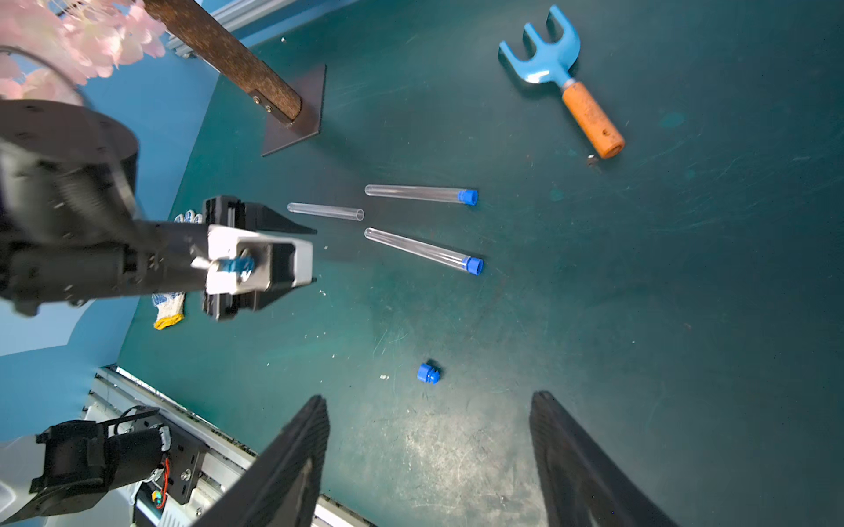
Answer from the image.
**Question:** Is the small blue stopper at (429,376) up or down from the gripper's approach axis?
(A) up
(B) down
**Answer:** B

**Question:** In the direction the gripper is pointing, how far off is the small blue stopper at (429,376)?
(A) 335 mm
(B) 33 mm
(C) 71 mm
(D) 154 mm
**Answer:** D

